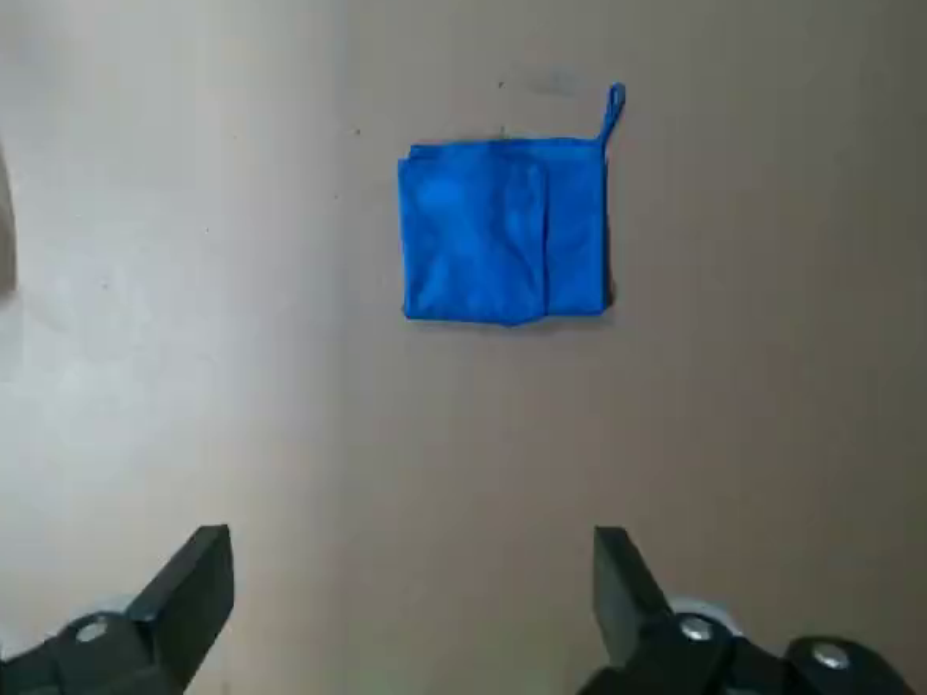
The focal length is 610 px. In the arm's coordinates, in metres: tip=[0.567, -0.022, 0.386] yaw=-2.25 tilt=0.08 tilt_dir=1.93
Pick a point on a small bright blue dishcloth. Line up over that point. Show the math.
Small bright blue dishcloth: pixel (502, 217)
Spot straight below the gripper: (459, 303)
Gap right in the image ≈ 0.036 m
Gap up in the image ≈ 0.072 m
Image right, in the arm's axes = (cos(yaw), sin(yaw)) = (cos(-2.25), sin(-2.25)) = (-0.628, -0.778)
Image up, in the arm's axes = (-sin(yaw), cos(yaw)) = (0.778, -0.628)
Move = gap right × image right + gap up × image up = 0.036 × (-0.628, -0.778) + 0.072 × (0.778, -0.628) = (0.033, -0.073) m
New position = tip + move = (0.567, -0.022) + (0.033, -0.073) = (0.600, -0.095) m
Distance to move = √(0.033² + (-0.073)²) = 0.080 m
Lined up already (within 0.02 m)? 0.080 ≥ 0.02, so no
